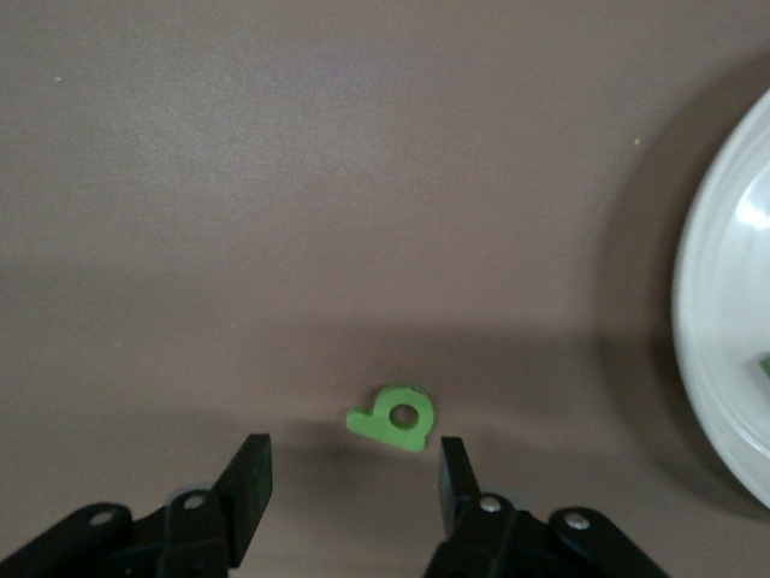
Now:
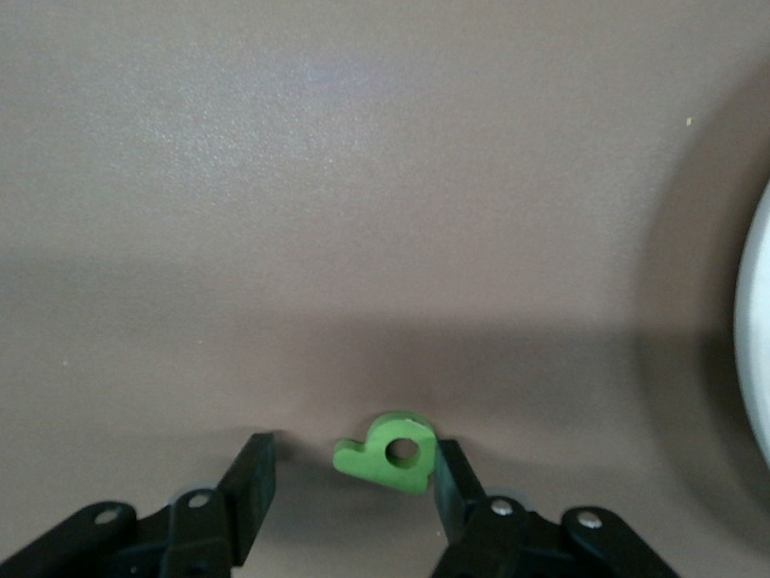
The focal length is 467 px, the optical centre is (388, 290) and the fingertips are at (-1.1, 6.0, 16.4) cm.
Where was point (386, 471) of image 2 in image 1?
[390, 431]
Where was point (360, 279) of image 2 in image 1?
[367, 274]
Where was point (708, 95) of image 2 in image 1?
[654, 118]
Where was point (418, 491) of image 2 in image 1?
[416, 449]
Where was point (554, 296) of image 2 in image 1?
[528, 288]
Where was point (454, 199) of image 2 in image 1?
[444, 205]
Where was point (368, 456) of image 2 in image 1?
[375, 419]
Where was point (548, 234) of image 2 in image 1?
[522, 234]
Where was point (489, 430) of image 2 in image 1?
[478, 415]
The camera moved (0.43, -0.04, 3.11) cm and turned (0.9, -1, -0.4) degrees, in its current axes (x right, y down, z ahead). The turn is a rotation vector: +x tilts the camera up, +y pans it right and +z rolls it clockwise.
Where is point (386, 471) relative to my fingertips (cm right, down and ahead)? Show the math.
Same point in image 1: (390, 431)
Lens distortion: small
Without the rotation = (390, 431) rotated by (-0.9, 1, 0.4) degrees = (397, 439)
Shift in y = 439 − 471 = -32 px
Pixels from centre = 439 − 290 = 149 px
Depth = (focal length × move down − pixels from centre × move ahead) ÷ shift = (467 × (-0.04) − 149 × 3.11) ÷ (-32) = (-18.68 − 463.39) ÷ (-32) = -482.07 ÷ (-32) = 15.1 cm
Right of the camera = (x − centre x) × depth ÷ focal length = (386 − 388) × 15.1 ÷ 467 = -0.1 cm
Down from the camera = (y − centre y) × depth ÷ focal length = (471 − 290) × 15.1 ÷ 467 = 5.9 cm
Offset = (right, down, depth) − fingertips = (-0.1, 5.9, 15.1) − (-1.1, 6.0, 16.4) = (1.0, -0.1, -1.3) cm
Between the fingers? yes
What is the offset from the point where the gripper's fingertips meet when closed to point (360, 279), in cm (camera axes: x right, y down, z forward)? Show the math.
Same point in image 1: (367, 274)
Lens distortion: small
Without the rotation = (367, 274) rotated by (-0.9, 1, 0.4) degrees = (375, 281)
Shift in x = 375 − 360 = 15 px
Pixels from centre = 375 − 388 = -13 px
Depth = (focal length × move right − pixels from centre × move ahead) ÷ shift = (467 × 0.43 − (-13) × 3.11) ÷ 15 = (200.81 − (-40.43)) ÷ 15 = 241.24 ÷ 15 = 16.1 cm
Right of the camera = (x − centre x) × depth ÷ focal length = (360 − 388) × 16.1 ÷ 467 = -1.0 cm
Down from the camera = (y − centre y) × depth ÷ focal length = (279 − 290) × 16.1 ÷ 467 = -0.4 cm
Offset = (right, down, depth) − fingertips = (-1.0, -0.4, 16.1) − (-1.1, 6.0, 16.4) = (0.1, -6.4, -0.3) cm
Between the fingers? no
